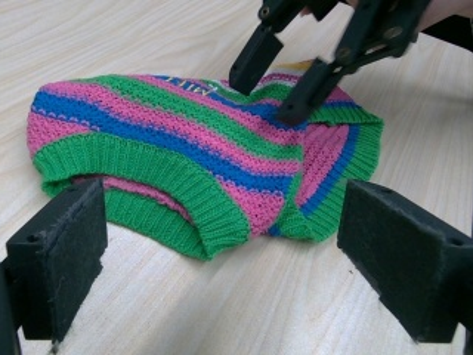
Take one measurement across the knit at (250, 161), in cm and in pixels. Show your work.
Real size ≈ 21.8 cm
Opposite edges: (41, 174), (378, 154)
Size in the image = √((378 - 41)² + (174 - 154)²) = 338 px
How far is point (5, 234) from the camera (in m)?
0.161
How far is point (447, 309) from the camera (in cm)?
6.6
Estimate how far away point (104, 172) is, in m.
0.181
